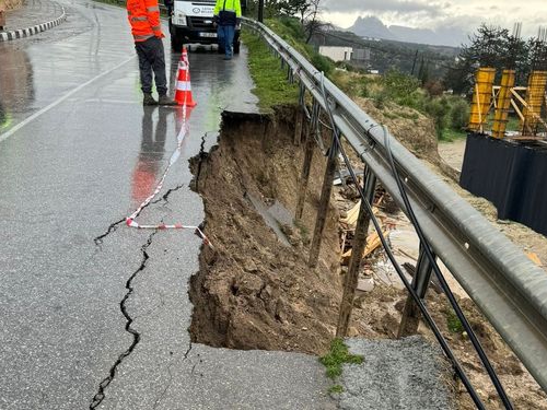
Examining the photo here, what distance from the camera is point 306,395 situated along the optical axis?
2.76m

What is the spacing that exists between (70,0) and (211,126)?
4756cm

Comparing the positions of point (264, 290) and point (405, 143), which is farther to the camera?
point (405, 143)

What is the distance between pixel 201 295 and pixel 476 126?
25767mm

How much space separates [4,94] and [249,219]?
5949 millimetres

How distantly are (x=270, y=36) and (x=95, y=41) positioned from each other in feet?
31.1

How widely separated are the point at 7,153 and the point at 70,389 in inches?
181

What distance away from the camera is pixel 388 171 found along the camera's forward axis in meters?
4.00

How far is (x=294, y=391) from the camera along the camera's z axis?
9.08 ft

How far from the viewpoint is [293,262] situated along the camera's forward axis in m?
6.83

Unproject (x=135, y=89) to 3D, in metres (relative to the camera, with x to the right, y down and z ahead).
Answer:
(-2.88, -2.41, 11.36)

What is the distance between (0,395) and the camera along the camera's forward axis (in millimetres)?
2651

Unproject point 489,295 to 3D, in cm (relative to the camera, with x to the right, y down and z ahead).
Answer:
(91, 38, 230)

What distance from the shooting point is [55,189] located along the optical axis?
5.41 m

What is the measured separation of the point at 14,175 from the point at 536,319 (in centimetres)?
531

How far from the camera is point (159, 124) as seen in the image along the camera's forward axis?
27.7 ft

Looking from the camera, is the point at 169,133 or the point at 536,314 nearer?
the point at 536,314

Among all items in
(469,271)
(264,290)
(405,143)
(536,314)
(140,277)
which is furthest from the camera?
(405,143)

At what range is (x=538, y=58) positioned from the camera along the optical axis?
3026cm

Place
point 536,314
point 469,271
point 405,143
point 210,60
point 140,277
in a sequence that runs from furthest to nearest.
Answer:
1. point 405,143
2. point 210,60
3. point 140,277
4. point 469,271
5. point 536,314

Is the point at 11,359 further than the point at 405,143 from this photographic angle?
No

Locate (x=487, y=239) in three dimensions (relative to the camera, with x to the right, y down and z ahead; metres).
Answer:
(0.92, 0.15, 2.34)

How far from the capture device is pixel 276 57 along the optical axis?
614 inches
